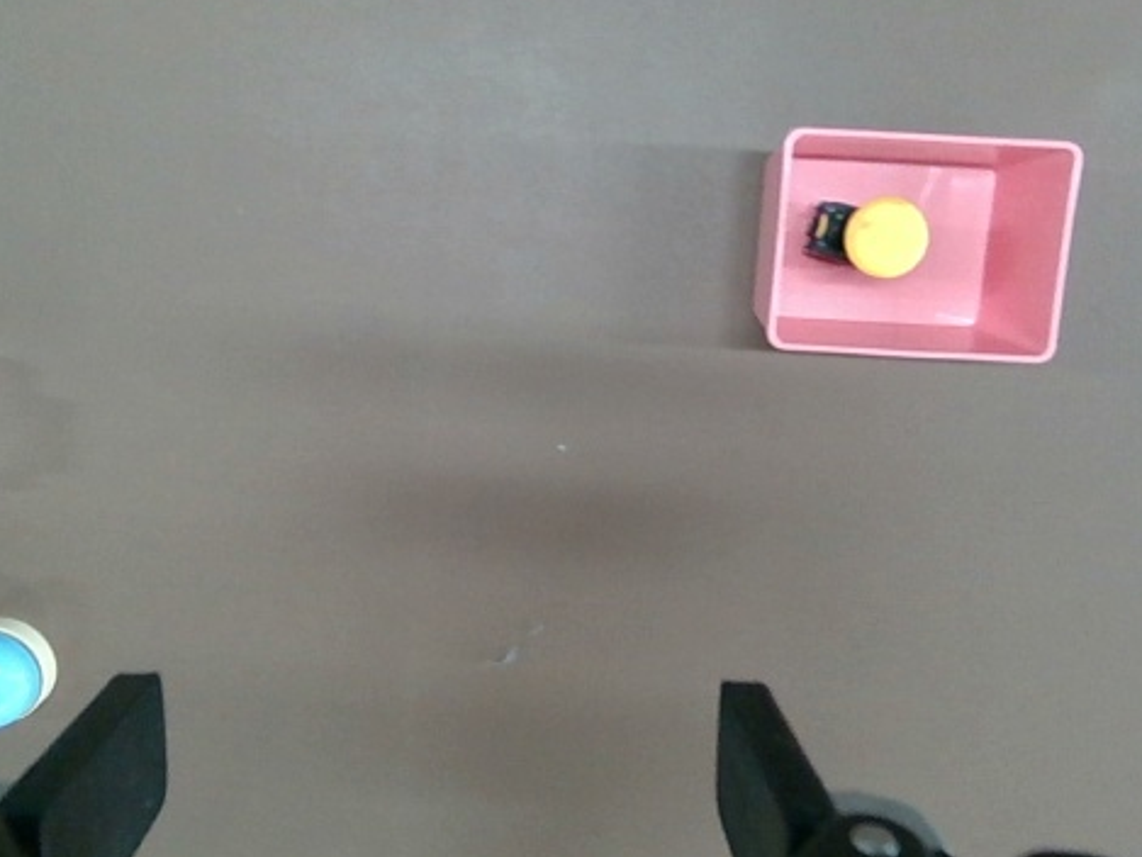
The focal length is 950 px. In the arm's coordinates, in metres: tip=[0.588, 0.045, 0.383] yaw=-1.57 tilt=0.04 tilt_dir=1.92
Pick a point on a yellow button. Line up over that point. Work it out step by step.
Yellow button: at (887, 230)
Going straight down, the gripper lands at: (511, 378)
Offset right in the picture ≈ 0.183 m
Offset up in the picture ≈ 0.083 m
Picture right, in the arm's axes = (cos(yaw), sin(yaw)) = (cos(-1.57), sin(-1.57)) = (0.001, -1.000)
Picture up, in the arm's axes = (-sin(yaw), cos(yaw)) = (1.000, 0.001)
Move = offset right × picture right + offset up × picture up = 0.183 × (0.001, -1.000) + 0.083 × (1.000, 0.001) = (0.083, -0.183) m
New position = tip + move = (0.588, 0.045) + (0.083, -0.183) = (0.671, -0.138) m
Distance to move = √(0.083² + (-0.183)²) = 0.201 m
Lined up already (within 0.02 m)? 0.201 ≥ 0.02, so no
